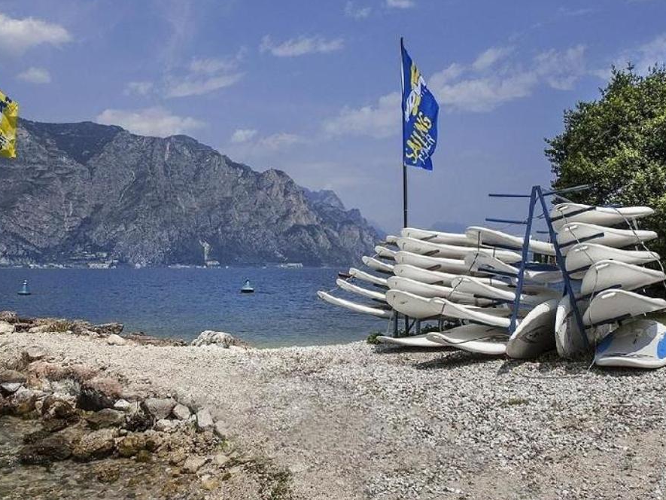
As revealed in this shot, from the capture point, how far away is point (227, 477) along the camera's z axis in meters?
9.62

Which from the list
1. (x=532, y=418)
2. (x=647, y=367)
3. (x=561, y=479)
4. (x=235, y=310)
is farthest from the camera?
(x=235, y=310)

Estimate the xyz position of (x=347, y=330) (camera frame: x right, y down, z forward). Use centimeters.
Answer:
(76, 423, 3371)

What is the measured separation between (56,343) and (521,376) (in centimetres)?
1447

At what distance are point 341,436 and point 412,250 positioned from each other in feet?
37.6

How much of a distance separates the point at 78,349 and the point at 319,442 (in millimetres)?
11726

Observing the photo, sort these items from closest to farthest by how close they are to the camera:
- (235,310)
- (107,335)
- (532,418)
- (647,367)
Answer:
(532,418), (647,367), (107,335), (235,310)

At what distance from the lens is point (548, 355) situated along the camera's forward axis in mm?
14594

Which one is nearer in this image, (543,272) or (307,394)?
(307,394)

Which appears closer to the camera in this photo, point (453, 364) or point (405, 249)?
point (453, 364)

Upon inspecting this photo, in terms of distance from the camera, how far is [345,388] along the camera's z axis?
44.4 ft

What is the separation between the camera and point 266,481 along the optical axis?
9.07m

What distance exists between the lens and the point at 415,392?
12.6m

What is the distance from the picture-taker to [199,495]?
9.16 meters

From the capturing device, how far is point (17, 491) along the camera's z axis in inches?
394

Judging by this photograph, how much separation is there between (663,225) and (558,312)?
45.7ft

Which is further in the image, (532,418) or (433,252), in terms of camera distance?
(433,252)

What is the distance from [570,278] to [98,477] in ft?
35.0

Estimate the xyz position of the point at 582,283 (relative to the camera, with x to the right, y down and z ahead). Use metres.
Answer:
(5.36, 0.72, 13.75)

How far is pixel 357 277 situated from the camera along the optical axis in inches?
930

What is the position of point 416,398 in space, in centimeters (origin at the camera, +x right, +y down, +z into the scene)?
(158, 280, 1218)

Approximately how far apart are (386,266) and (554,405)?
1225 centimetres

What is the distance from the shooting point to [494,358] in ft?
50.0
